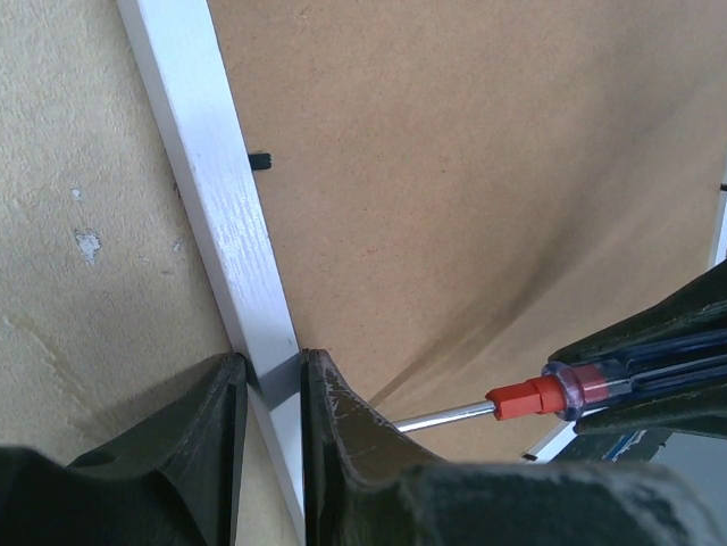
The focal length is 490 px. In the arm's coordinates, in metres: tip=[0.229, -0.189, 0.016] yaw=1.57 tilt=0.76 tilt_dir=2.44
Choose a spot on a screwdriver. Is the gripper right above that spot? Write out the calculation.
Screwdriver: pixel (598, 387)
Where the gripper would land: (275, 360)
Gap right in the picture ≈ 0.101 m
Gap up in the picture ≈ -0.016 m
Picture right, in the arm's axes = (cos(yaw), sin(yaw)) = (cos(1.57), sin(1.57)) = (0.001, 1.000)
Picture up, in the arm's axes = (-sin(yaw), cos(yaw)) = (-1.000, 0.001)
Move = gap right · picture right + gap up · picture up = 0.101 · (0.001, 1.000) + (-0.016) · (-1.000, 0.001) = (0.016, 0.101) m
New position = tip + move = (0.229, -0.189) + (0.016, 0.101) = (0.245, -0.088) m
Distance to move = √(0.016² + 0.101²) = 0.102 m
Lined up (within 0.02 m)? 0.102 ≥ 0.02, so no
